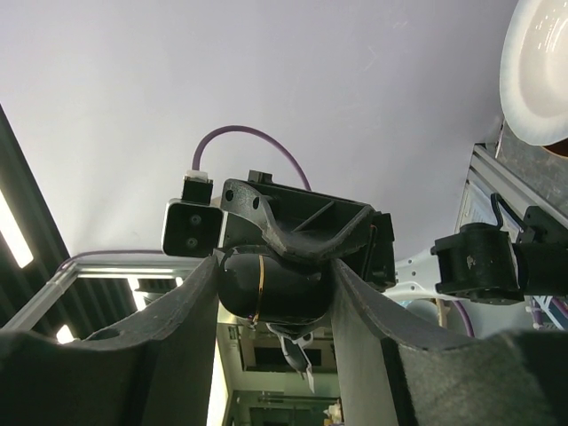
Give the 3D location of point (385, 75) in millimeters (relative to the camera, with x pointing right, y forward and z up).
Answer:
(181, 605, 242)

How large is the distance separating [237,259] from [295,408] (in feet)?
16.771

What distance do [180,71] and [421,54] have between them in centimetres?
42.1

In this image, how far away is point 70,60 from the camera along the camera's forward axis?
0.623m

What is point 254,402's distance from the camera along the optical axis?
14.939 feet

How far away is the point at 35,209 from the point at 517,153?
93.52 inches

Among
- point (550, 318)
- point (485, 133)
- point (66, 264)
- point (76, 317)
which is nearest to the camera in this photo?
point (550, 318)

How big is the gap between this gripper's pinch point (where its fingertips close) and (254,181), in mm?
103

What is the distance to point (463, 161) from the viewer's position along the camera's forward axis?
0.671 meters

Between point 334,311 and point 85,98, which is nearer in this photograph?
point 334,311

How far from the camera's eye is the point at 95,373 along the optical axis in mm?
47

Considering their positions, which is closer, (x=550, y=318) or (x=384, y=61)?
(x=550, y=318)

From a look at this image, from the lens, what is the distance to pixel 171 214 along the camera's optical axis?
0.845 ft

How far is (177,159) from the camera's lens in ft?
2.331

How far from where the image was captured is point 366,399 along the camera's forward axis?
83mm

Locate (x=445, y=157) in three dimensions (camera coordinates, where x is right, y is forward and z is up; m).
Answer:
(0.316, 0.671, 0.109)

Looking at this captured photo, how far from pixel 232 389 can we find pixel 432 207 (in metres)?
4.633

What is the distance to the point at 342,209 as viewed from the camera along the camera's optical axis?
201 millimetres

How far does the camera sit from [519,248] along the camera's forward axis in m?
0.396

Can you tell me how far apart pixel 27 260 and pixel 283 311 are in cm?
238.5

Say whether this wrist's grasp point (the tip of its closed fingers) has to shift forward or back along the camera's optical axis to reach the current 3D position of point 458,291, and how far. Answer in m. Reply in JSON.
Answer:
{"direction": "forward", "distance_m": 0.238}

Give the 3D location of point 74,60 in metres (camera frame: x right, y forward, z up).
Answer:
(-0.378, 0.623, 0.278)

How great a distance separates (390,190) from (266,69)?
34.0 centimetres

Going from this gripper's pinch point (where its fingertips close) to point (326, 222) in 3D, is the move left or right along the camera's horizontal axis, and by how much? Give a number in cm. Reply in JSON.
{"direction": "right", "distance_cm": 2.6}

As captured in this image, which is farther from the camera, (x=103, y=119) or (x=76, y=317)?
(x=76, y=317)

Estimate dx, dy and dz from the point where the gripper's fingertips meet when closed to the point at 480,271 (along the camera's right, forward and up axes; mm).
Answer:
(215, 221, -41)

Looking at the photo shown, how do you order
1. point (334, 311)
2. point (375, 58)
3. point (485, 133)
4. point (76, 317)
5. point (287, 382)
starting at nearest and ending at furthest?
point (334, 311)
point (375, 58)
point (485, 133)
point (76, 317)
point (287, 382)
